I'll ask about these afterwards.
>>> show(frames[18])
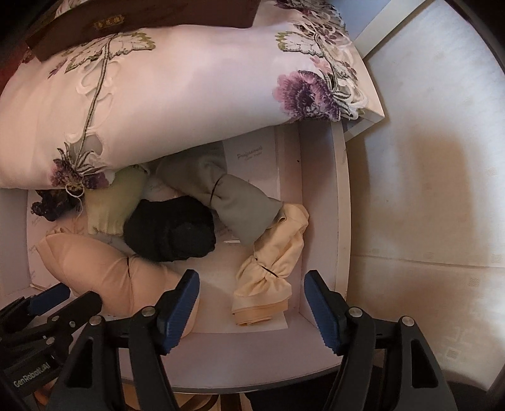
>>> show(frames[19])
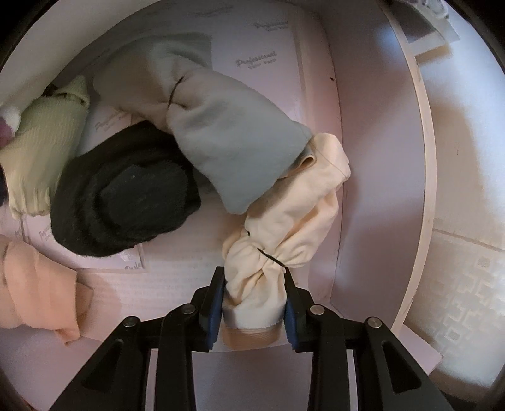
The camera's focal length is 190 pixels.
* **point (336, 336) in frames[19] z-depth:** 2.5 inches
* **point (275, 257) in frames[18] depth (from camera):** 8.0 inches
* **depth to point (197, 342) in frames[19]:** 2.7 inches
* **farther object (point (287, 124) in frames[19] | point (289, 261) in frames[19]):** point (289, 261) in frames[19]
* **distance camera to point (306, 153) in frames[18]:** 8.8 inches
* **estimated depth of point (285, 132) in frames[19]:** 3.5 inches
